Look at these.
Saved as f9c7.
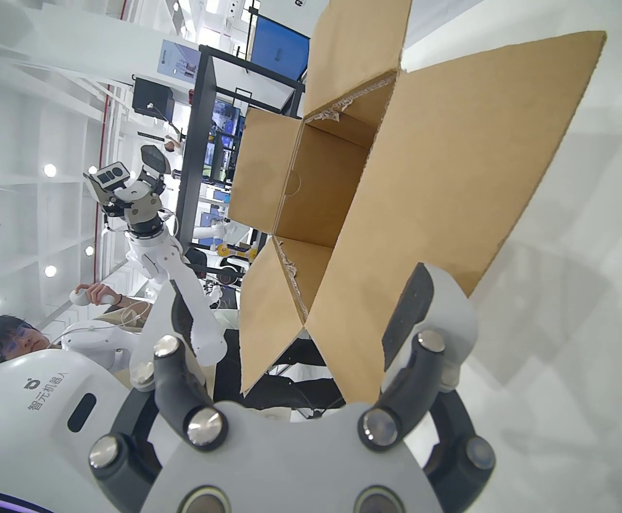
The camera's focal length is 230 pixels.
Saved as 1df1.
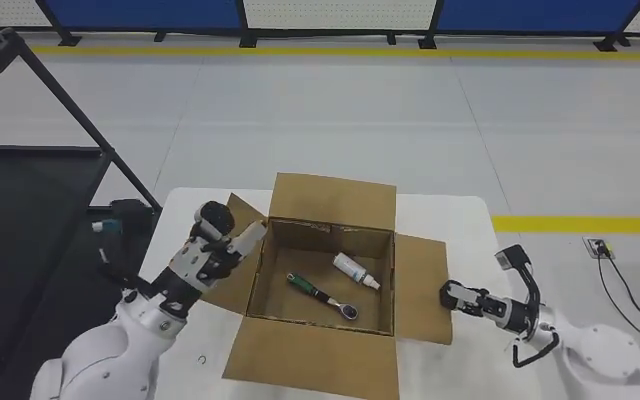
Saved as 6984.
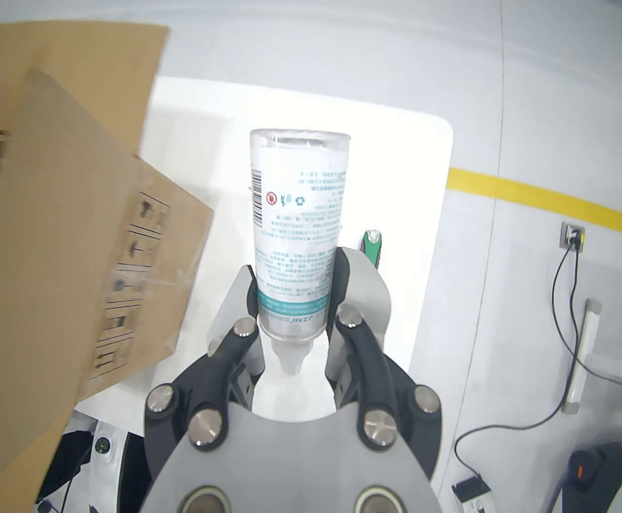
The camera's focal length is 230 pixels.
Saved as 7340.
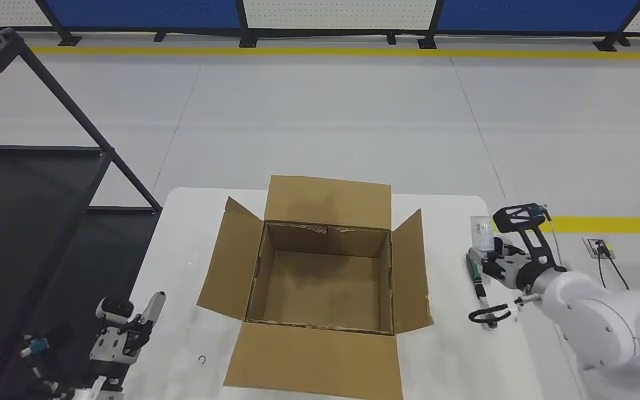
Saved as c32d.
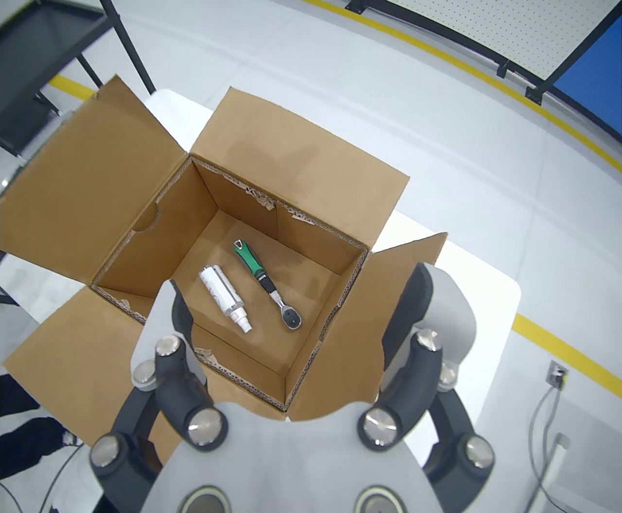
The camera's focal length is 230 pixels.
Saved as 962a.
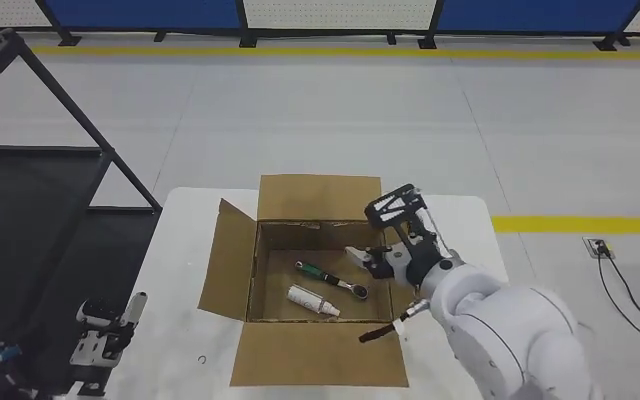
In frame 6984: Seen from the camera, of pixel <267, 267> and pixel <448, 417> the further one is pixel <448, 417>.
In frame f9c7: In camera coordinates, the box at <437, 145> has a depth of 0.13 m.
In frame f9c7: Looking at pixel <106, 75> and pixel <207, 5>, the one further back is pixel <207, 5>.
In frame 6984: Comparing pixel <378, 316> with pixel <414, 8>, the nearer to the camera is pixel <378, 316>.
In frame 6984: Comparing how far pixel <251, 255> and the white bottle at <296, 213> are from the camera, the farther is pixel <251, 255>.
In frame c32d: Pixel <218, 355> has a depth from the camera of 0.35 m.
